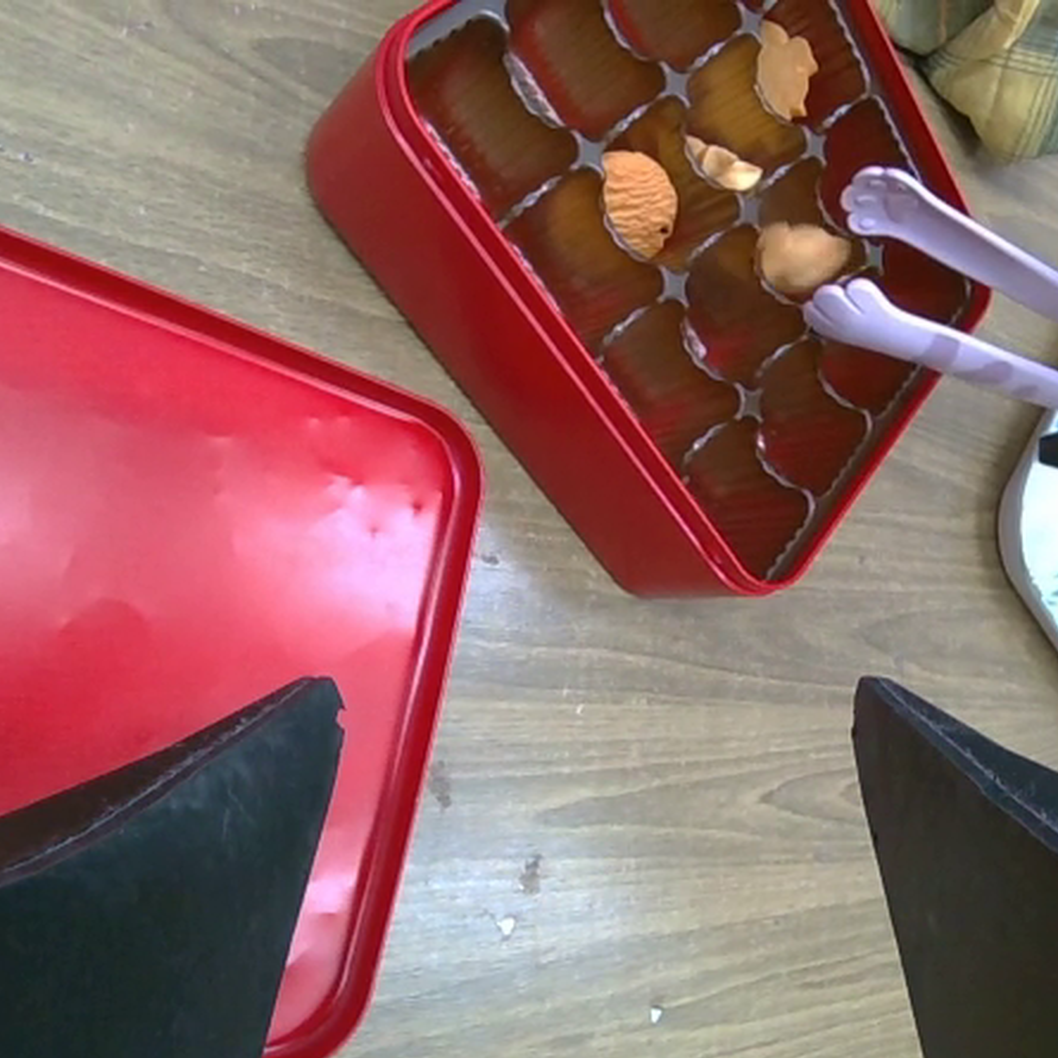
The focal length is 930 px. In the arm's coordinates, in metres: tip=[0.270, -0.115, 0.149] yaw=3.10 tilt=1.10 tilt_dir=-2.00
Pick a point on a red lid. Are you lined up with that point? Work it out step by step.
Red lid: pixel (143, 512)
Spot straight below the gripper: (319, 689)
Gap right in the image ≈ -0.046 m
Gap up in the image ≈ 0.044 m
Image right, in the arm's axes = (cos(yaw), sin(yaw)) = (cos(3.10), sin(3.10)) = (-0.999, 0.042)
Image up, in the arm's axes = (-sin(yaw), cos(yaw)) = (-0.042, -0.999)
Move = gap right × image right + gap up × image up = -0.046 × (-0.999, 0.042) + 0.044 × (-0.042, -0.999) = (0.044, -0.046) m
New position = tip + move = (0.270, -0.115) + (0.044, -0.046) = (0.314, -0.161) m
Distance to move = √(0.044² + (-0.046)²) = 0.064 m
Lined up (within 0.02 m)? 0.064 ≥ 0.02, so no
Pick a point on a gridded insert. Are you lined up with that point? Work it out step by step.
Gridded insert: pixel (735, 422)
Spot straight below the gripper: (319, 689)
Gap right in the image ≈ 0.112 m
Gap up in the image ≈ 0.082 m
Image right, in the arm's axes = (cos(yaw), sin(yaw)) = (cos(3.10), sin(3.10)) = (-0.999, 0.042)
Image up, in the arm's axes = (-sin(yaw), cos(yaw)) = (-0.042, -0.999)
Move = gap right × image right + gap up × image up = 0.112 × (-0.999, 0.042) + 0.082 × (-0.042, -0.999) = (-0.115, -0.077) m
New position = tip + move = (0.270, -0.115) + (-0.115, -0.077) = (0.155, -0.192) m
Distance to move = √((-0.115)² + (-0.077)²) = 0.138 m
Lined up (within 0.02 m)? 0.138 ≥ 0.02, so no
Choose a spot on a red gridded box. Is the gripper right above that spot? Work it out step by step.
Red gridded box: pixel (662, 391)
Spot straight below the gripper: (319, 689)
Gap right in the image ≈ 0.097 m
Gap up in the image ≈ 0.094 m
Image right, in the arm's axes = (cos(yaw), sin(yaw)) = (cos(3.10), sin(3.10)) = (-0.999, 0.042)
Image up, in the arm's axes = (-sin(yaw), cos(yaw)) = (-0.042, -0.999)
Move = gap right × image right + gap up × image up = 0.097 × (-0.999, 0.042) + 0.094 × (-0.042, -0.999) = (-0.101, -0.090) m
New position = tip + move = (0.270, -0.115) + (-0.101, -0.090) = (0.169, -0.205) m
Distance to move = √((-0.101)² + (-0.090)²) = 0.135 m
Lined up (within 0.02 m)? 0.135 ≥ 0.02, so no
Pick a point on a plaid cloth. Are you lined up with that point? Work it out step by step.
Plaid cloth: pixel (1037, 72)
Spot straight below the gripper: (319, 689)
Gap right in the image ≈ 0.291 m
Gap up in the image ≈ 0.268 m
Image right, in the arm's axes = (cos(yaw), sin(yaw)) = (cos(3.10), sin(3.10)) = (-0.999, 0.042)
Image up, in the arm's axes = (-sin(yaw), cos(yaw)) = (-0.042, -0.999)
Move = gap right × image right + gap up × image up = 0.291 × (-0.999, 0.042) + 0.268 × (-0.042, -0.999) = (-0.302, -0.256) m
New position = tip + move = (0.270, -0.115) + (-0.302, -0.256) = (-0.032, -0.371) m
Distance to move = √((-0.302)² + (-0.256)²) = 0.396 m
Lined up (within 0.02 m)? 0.396 ≥ 0.02, so no
